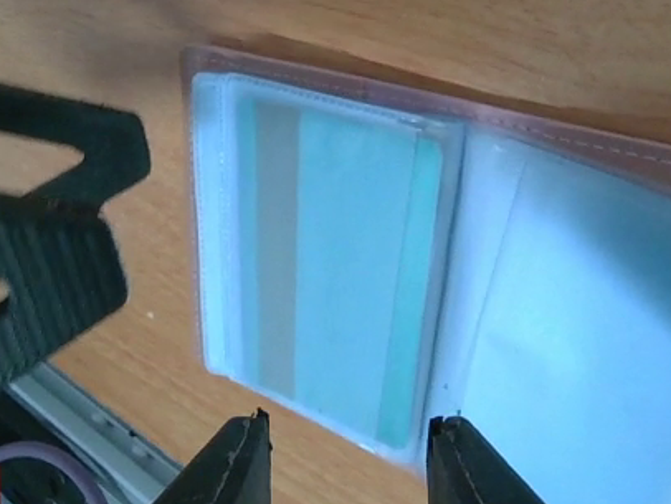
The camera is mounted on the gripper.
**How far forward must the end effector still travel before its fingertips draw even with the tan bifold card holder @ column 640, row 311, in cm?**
3.0 cm or so.

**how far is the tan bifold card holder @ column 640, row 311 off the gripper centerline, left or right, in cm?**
It's 5.4 cm right.

